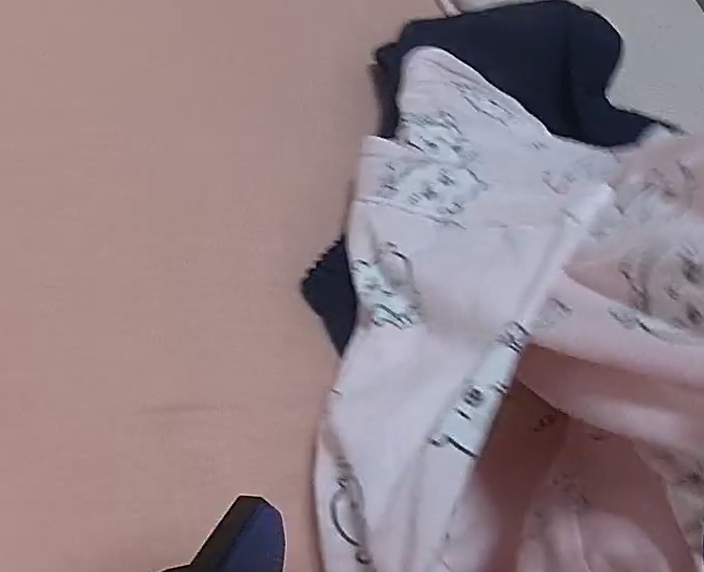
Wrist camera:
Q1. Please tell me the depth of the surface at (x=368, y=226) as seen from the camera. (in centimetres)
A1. The camera is 27.2 cm from the surface at (x=368, y=226).

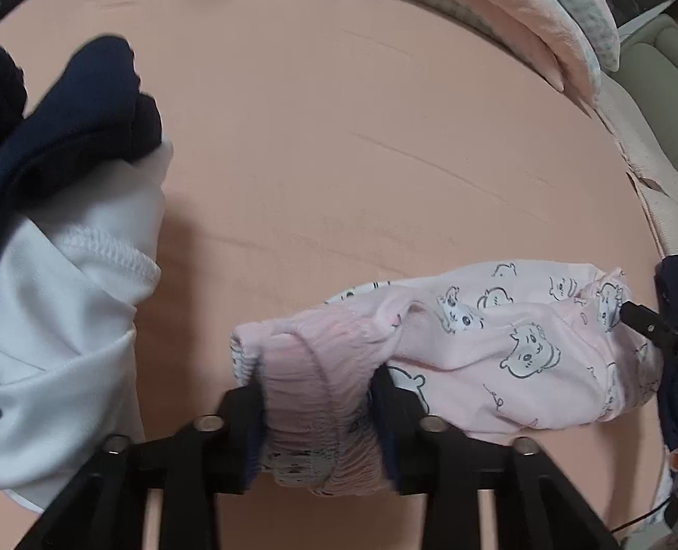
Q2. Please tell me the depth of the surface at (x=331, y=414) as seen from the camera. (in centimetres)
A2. The camera is 9.5 cm from the surface at (x=331, y=414).

